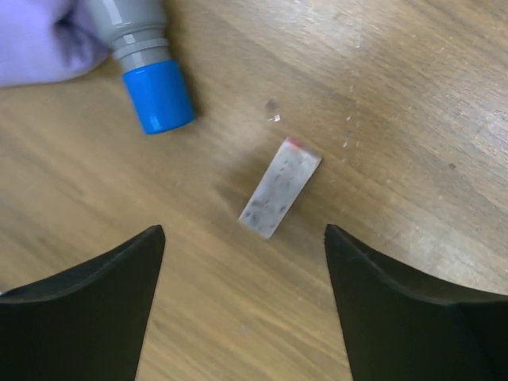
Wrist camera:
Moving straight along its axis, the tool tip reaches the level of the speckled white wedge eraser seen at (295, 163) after 3 cm.
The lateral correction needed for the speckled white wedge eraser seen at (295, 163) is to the right.
